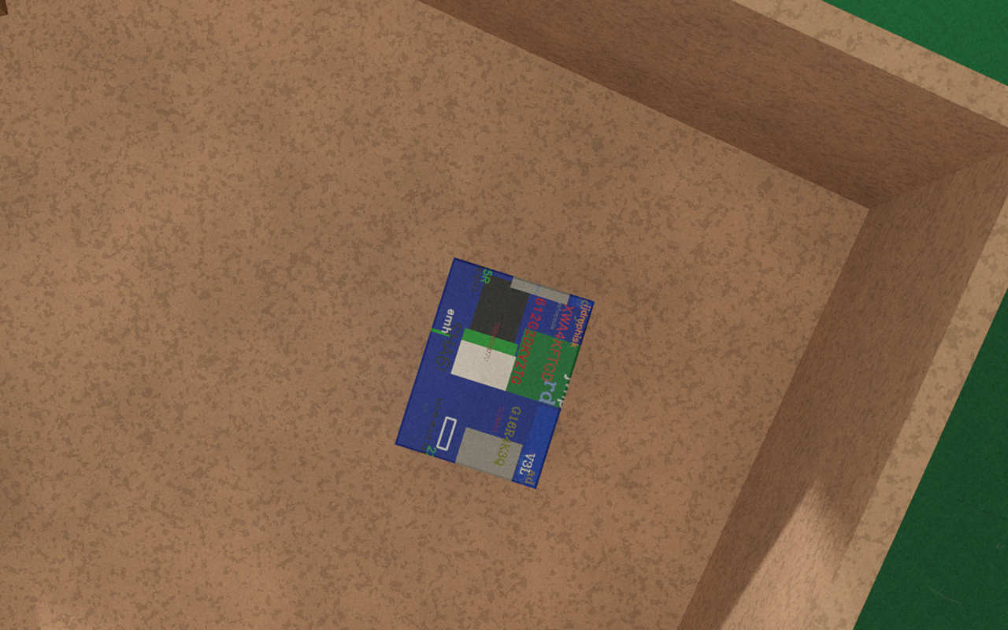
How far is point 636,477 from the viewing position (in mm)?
537

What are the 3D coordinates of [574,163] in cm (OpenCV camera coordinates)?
(2.6, -5.6, 54.1)

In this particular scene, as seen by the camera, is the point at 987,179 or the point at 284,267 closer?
the point at 987,179

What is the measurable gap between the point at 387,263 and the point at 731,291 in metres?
0.13

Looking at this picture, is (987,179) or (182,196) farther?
(182,196)

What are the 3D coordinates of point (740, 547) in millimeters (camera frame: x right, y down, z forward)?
(80, 79, 493)

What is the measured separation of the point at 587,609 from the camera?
1.756 ft

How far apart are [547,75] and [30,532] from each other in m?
0.26

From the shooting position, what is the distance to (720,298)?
21.23 inches

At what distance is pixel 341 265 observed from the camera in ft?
1.77

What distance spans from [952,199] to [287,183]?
0.24 m

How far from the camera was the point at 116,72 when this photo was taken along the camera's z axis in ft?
1.78

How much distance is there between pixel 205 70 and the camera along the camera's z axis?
1.778 ft

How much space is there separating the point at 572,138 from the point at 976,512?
204mm

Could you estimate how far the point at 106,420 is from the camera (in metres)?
0.54

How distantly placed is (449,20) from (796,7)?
0.20 m

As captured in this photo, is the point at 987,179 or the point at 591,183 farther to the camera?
the point at 591,183

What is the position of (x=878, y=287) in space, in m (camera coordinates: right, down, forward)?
(0.121, -0.009, 0.469)

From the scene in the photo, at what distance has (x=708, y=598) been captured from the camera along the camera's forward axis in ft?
1.66

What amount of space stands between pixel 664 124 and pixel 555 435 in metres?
0.12

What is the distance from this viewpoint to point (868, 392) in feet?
1.38
